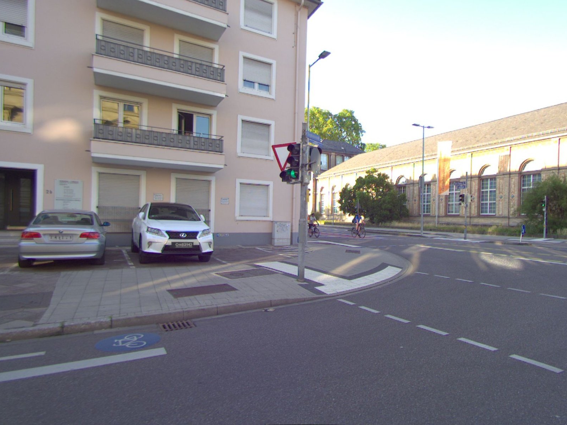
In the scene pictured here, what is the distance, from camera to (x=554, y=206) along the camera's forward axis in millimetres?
29894

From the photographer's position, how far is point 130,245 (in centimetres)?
1201

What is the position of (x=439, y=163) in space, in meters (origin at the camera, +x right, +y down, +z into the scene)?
(18.40, -5.54, 40.10)

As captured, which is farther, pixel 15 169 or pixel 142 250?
pixel 15 169

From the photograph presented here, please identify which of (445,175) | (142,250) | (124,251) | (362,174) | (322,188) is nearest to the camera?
(142,250)

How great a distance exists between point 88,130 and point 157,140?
7.98 feet

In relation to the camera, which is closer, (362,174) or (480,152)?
(480,152)

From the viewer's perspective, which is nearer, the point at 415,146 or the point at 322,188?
the point at 415,146

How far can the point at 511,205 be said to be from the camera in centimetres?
3702

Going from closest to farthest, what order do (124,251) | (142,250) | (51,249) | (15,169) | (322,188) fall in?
1. (51,249)
2. (142,250)
3. (124,251)
4. (15,169)
5. (322,188)

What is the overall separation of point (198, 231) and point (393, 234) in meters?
19.4

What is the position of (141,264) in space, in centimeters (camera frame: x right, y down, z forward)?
(-365, 130, 931)

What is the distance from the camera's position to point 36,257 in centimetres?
818

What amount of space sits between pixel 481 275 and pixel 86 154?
13.3 metres

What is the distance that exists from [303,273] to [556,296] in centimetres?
545

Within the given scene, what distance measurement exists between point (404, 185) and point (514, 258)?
4143 centimetres

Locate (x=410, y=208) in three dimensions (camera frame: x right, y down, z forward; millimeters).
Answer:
(19113, -614, 51119)

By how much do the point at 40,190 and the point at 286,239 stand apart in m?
9.24

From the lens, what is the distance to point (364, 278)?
870 cm

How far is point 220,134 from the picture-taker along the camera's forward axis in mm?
14991

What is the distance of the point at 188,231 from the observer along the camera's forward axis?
31.3 feet

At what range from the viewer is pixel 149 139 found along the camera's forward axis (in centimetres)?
1266

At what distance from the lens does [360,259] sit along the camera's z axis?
11.8m
